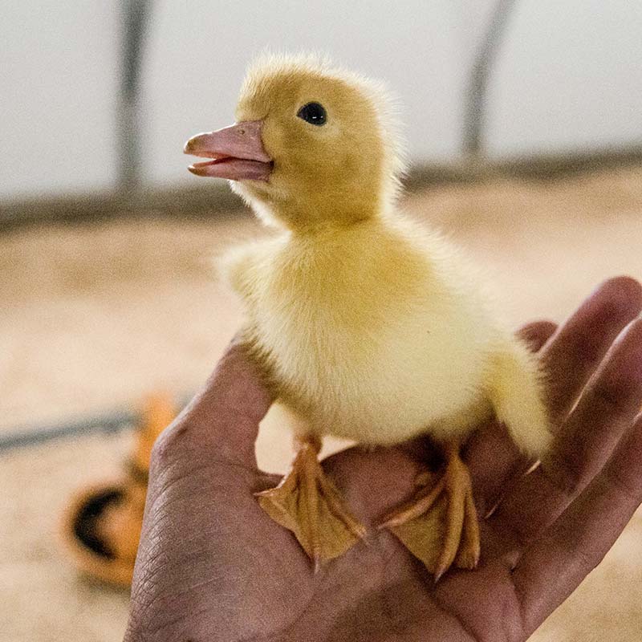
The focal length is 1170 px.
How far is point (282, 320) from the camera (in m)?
0.226
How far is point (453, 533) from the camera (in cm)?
23.8
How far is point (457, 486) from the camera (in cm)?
24.3
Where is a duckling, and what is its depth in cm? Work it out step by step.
Location: (361, 304)
Endpoints: (273, 59), (457, 565)
Apparent size = sqrt((457 - 273)^2 + (565 - 59)^2) = 538 px
Actual size ≈ 10.5 cm
Depth = focal length * actual size / apparent size = 1170 * 10.5 / 538 = 22.8 cm
